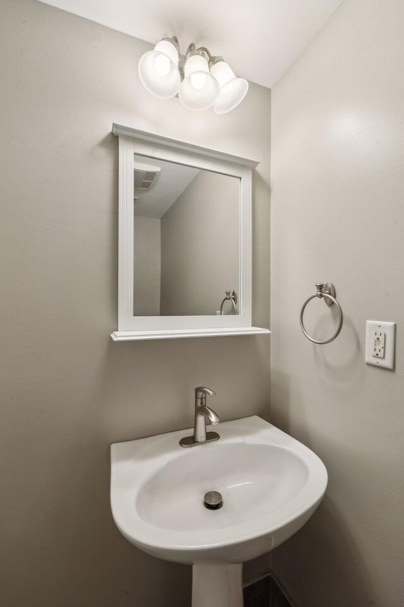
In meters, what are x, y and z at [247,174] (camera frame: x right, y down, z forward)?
(0.19, -0.54, 1.17)

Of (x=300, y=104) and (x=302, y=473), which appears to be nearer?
(x=302, y=473)

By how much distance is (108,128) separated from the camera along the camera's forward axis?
96cm

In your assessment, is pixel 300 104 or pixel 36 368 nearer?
pixel 36 368

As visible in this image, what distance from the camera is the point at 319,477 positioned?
2.61ft

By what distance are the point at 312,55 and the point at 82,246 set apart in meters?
1.08

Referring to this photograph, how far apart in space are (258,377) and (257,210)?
73cm

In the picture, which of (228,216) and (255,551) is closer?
(255,551)

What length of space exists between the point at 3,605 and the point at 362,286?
4.73 feet

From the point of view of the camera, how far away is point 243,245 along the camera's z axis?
1.18m

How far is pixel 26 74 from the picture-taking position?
87cm

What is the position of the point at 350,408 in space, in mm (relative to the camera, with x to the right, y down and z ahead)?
(466, 329, 883)

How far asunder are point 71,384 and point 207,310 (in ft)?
1.80

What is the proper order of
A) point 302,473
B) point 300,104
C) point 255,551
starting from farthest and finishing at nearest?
point 300,104, point 302,473, point 255,551

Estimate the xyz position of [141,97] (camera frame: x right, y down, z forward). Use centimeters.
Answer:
(-22, -74, 101)

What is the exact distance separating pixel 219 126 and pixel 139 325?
2.81 feet

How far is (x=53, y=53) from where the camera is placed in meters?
0.90

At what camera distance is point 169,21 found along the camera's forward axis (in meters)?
0.95

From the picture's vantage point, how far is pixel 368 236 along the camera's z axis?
82 cm

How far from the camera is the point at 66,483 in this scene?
906 millimetres

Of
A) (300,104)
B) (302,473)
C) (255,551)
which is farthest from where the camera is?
(300,104)

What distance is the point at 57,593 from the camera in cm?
89

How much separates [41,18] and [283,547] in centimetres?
208
